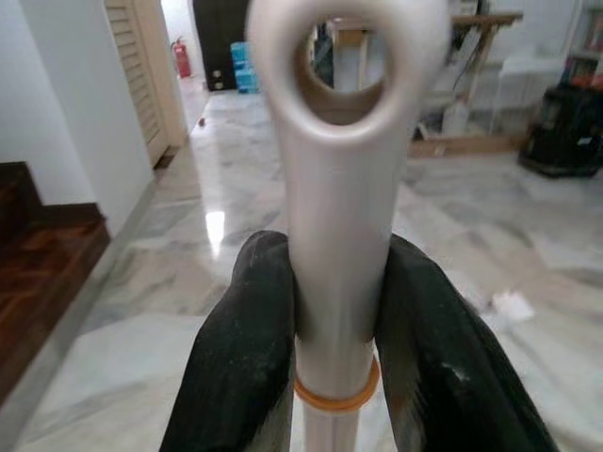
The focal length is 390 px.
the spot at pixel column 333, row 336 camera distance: 0.085m
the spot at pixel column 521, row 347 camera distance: 0.980m
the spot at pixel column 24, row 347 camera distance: 0.894m
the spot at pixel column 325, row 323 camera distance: 0.083m
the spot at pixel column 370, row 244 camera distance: 0.071m
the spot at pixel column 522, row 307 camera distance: 1.098m
